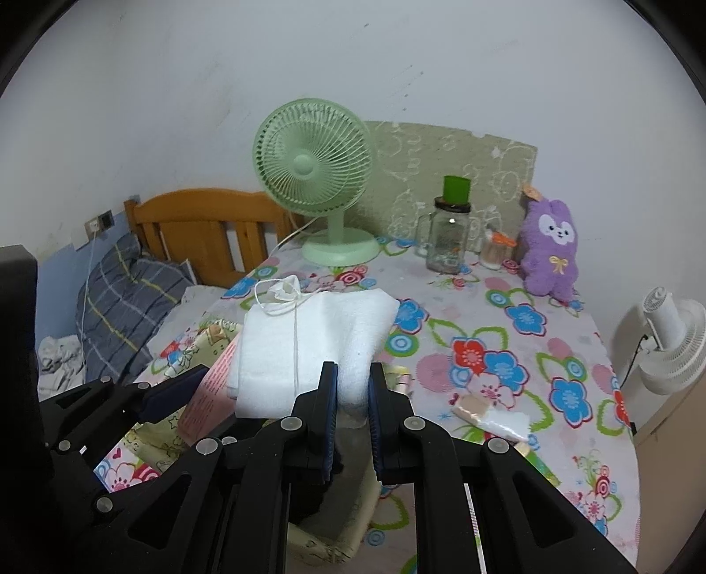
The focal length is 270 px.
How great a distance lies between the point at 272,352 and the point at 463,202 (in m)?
0.445

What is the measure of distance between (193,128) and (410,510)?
1041mm

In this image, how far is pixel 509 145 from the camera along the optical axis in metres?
0.441

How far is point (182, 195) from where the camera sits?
76.6 cm

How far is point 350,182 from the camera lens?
0.417m

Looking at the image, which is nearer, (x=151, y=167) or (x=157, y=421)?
(x=157, y=421)

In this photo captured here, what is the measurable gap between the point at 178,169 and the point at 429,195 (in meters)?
0.852

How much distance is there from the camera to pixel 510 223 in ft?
1.761

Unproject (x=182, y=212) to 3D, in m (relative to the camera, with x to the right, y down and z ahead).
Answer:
(-0.605, -0.325, 0.804)

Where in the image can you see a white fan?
(670, 345)

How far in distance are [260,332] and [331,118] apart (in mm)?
364

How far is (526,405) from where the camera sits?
266 millimetres

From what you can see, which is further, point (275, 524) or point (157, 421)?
point (157, 421)

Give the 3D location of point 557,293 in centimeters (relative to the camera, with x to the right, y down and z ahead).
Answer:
(41.5, -1.8, 43.3)

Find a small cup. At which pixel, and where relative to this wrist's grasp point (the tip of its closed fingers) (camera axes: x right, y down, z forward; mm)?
(493,251), offset (302, -144, 383)

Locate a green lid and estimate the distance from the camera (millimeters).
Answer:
(456, 190), 433 millimeters

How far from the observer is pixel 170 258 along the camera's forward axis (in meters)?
0.983

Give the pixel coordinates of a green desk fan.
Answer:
(313, 176)

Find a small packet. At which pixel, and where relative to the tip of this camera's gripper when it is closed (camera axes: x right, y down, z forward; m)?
(490,417), offset (0.149, 0.087, 0.117)

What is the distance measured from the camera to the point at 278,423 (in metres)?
0.080

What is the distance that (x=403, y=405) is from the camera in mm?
91

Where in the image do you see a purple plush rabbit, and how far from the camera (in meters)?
(550, 247), 0.423 meters

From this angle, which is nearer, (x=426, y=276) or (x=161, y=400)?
(x=161, y=400)
